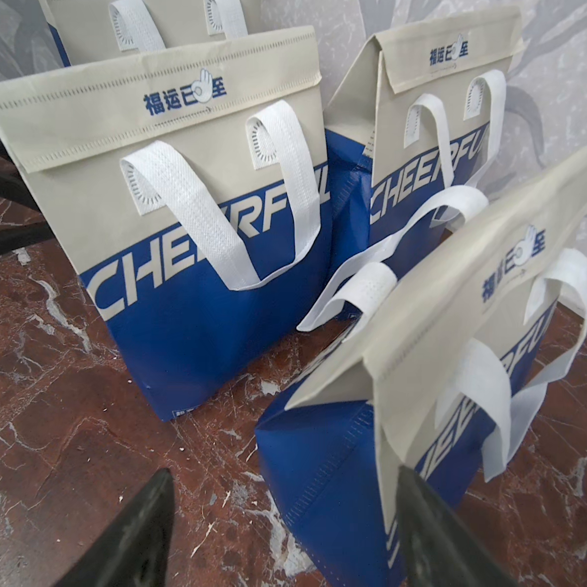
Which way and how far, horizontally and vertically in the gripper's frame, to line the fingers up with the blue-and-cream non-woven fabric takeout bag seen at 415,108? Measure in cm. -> 10.0 centimeters right; 8.9 centimeters up
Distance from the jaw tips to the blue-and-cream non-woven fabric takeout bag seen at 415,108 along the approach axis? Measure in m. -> 0.227 meters
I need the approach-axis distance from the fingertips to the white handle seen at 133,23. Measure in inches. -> 11.4 inches
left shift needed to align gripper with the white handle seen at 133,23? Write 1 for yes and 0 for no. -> 1
